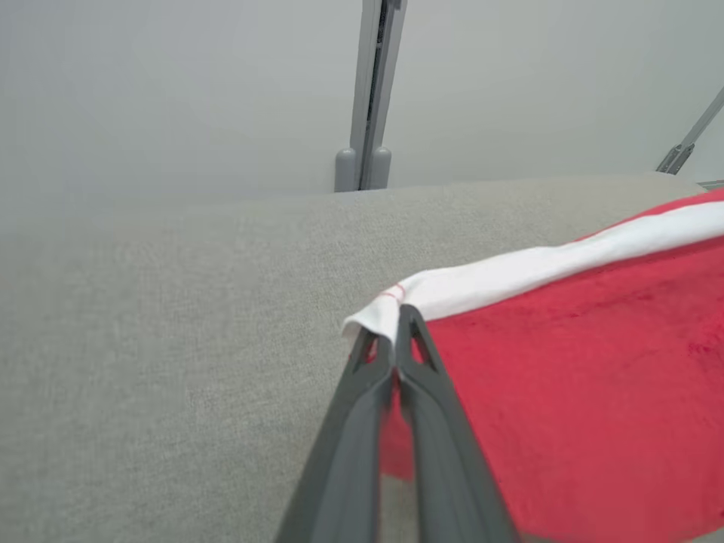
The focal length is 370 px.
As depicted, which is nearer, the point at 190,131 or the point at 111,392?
the point at 111,392

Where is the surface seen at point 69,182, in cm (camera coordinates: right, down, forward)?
(-44.5, -13.7, 59.8)

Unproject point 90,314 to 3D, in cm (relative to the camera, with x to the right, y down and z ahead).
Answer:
(-19.0, 3.0, 27.8)

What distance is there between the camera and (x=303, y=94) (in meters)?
0.601

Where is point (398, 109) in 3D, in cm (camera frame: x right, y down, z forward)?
(6.6, -29.5, 67.1)

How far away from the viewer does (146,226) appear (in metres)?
0.352

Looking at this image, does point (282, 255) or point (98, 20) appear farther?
point (98, 20)

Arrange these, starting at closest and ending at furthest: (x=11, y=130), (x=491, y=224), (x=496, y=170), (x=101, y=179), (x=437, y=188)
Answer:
(x=491, y=224)
(x=437, y=188)
(x=11, y=130)
(x=101, y=179)
(x=496, y=170)

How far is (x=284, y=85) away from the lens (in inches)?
22.91

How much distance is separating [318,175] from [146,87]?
299mm

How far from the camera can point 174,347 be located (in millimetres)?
261

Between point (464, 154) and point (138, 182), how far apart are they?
61.9cm

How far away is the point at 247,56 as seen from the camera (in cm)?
53.7

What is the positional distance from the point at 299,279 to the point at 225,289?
2.18 inches

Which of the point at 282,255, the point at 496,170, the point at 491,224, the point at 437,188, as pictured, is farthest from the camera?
the point at 496,170

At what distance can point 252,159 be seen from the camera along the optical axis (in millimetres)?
663

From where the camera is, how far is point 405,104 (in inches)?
26.31

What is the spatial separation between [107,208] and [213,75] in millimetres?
292

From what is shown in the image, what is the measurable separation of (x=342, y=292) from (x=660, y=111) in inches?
40.94

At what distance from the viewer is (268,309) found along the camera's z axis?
287 mm

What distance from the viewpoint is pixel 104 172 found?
603 millimetres

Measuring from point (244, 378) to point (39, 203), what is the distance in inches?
22.98

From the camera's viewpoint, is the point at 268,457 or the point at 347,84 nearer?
the point at 268,457
